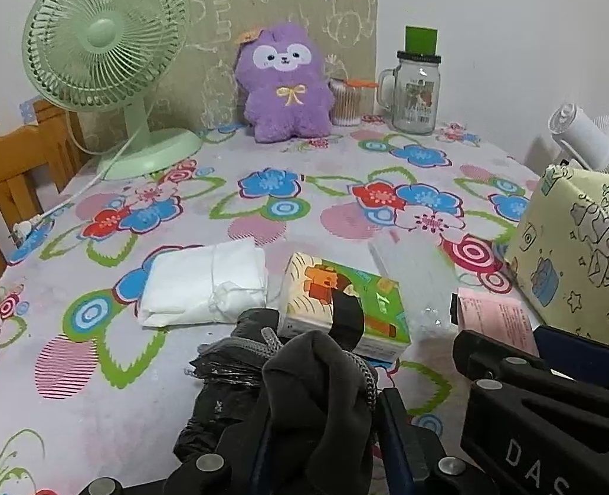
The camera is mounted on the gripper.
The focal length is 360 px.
1. How far does the dark grey drawstring pouch at 320,420 lie from the point of view of this shot? Answer in a sentence.
The dark grey drawstring pouch at 320,420 has a depth from the camera of 92mm.
2. Can you tell if the purple plush toy at 285,84 is more than 200mm away from the camera?
yes
3. For the log: distance between the purple plush toy at 285,84 and the dark grey drawstring pouch at 320,420? Answer in a sentence.
Measured in 3D, the distance from the purple plush toy at 285,84 to the dark grey drawstring pouch at 320,420 is 514mm.
4. What is the depth value of the crumpled black plastic bag at 220,391? Answer in a sentence.
The distance from the camera to the crumpled black plastic bag at 220,391 is 118mm.
5. Looking at this photo, would you say the folded white cloth at 205,291 is nearer to the camera than the green desk fan at 105,49?
yes
6. what depth is the bench at 87,409 at
Answer in a sentence.
Along the camera's viewing axis, the bench at 87,409 is 179mm out.
7. I need the actual distance from the bench at 87,409 to the folded white cloth at 205,291, not the on-screen one. Answer in a sentence.
Taking depth into account, the bench at 87,409 and the folded white cloth at 205,291 are 109mm apart.
8. Which is the more distant of the point at 373,193 and the point at 87,482? Answer in a sentence.
Of the pair the point at 373,193 and the point at 87,482, the one farther out is the point at 373,193.
